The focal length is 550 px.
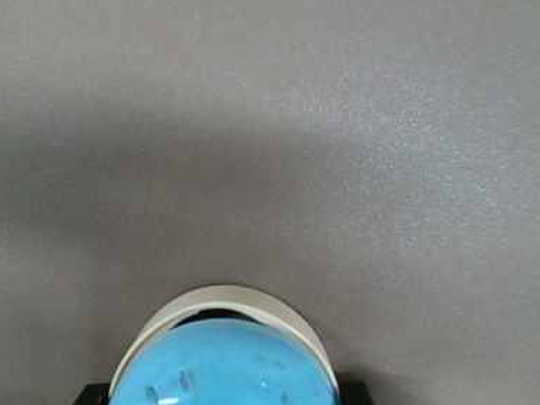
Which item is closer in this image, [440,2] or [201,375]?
[201,375]

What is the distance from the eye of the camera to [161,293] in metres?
0.149

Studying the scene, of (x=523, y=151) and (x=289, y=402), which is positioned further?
(x=523, y=151)

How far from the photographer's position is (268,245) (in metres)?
0.148

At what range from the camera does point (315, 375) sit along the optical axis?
127mm

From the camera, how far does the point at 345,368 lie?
0.151m

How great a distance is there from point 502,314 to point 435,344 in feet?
0.065

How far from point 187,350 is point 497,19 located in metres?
0.114

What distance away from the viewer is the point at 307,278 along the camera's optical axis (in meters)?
0.149

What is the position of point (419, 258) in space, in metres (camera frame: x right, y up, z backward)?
(0.040, -0.015, -0.149)

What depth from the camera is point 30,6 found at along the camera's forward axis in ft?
0.473

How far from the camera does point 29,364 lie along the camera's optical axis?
0.150m

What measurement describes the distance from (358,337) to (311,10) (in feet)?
0.289

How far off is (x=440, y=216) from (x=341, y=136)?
34 millimetres

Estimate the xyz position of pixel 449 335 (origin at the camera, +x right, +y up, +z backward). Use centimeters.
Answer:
(4.9, -3.6, -15.0)

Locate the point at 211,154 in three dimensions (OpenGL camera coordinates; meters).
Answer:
(-0.016, 0.013, -0.147)

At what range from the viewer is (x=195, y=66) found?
5.72 inches

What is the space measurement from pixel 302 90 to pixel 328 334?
0.216 feet

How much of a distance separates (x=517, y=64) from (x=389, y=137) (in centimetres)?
3.9

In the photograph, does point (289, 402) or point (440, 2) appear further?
point (440, 2)

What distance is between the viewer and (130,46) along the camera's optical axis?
14.5cm
